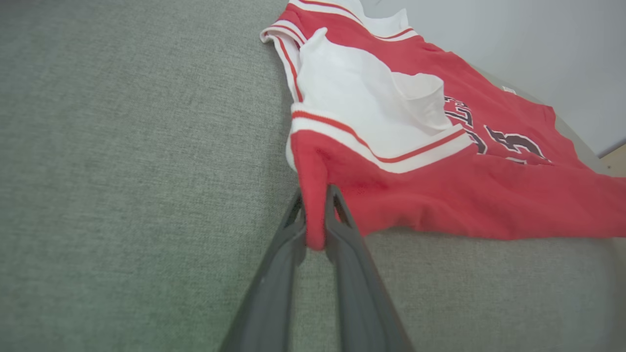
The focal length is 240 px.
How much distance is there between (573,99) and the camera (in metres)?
0.721

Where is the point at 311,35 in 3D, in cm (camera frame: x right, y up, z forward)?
(-0.1, 12.6, 19.5)

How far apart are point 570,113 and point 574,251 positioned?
908mm

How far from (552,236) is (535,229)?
3.0 centimetres

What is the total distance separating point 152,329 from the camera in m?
0.087

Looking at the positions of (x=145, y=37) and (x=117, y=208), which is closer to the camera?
(x=117, y=208)

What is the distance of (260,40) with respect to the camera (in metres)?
0.184

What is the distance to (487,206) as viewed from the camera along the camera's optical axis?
172mm

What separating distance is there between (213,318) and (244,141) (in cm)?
9.0

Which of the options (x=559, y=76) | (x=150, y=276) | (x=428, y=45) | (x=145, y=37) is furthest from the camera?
(x=559, y=76)

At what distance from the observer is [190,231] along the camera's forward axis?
0.346 feet

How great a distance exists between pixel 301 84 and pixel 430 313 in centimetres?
15.9

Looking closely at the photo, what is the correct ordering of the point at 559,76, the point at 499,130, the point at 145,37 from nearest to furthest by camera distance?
1. the point at 145,37
2. the point at 499,130
3. the point at 559,76

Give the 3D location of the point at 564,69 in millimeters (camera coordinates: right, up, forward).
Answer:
(731, 341, 640)

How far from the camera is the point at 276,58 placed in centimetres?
17.8

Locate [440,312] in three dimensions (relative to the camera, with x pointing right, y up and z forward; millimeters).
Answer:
(74, -73, 134)

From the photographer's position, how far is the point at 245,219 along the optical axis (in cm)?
11.6

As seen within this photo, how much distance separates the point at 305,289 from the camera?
0.115m

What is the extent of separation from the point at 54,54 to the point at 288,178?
0.146 metres

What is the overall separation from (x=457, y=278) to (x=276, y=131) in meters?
0.147

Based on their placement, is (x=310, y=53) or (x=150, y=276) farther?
(x=310, y=53)

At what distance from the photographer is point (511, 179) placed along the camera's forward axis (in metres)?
0.191

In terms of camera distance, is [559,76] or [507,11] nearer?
[507,11]
